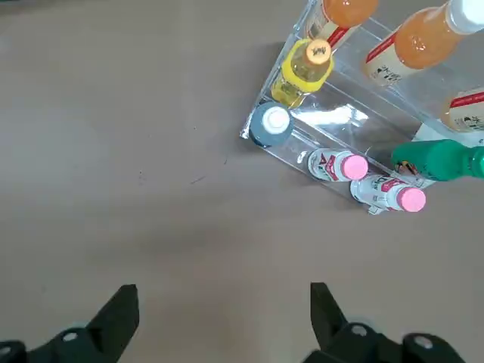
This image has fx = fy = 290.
How big is the gap between the gripper tips and the paler yellow bottle near (306, 67)? No need to be exact. Spell it out.
eleven inches
For a straight-on approach to the small orange-brown cap, what lateral and vertical repositioning does the gripper need first? No need to be exact. Spell it out.
four inches to the right; seven inches up
Which way should you move, and how far in each direction, so you point directly at the orange bottle near (426, 39)? No need to be exact. Spell it out.
eight inches to the right; seven inches up
Robot self-check: advance 20 inches in gripper direction; still short of the small orange-brown cap? True or false?
false
Given the gripper's current pointing direction, how far ahead of the fingertips is the orange bottle near (426, 39)? No need to be exact. Spell it out.
seven inches
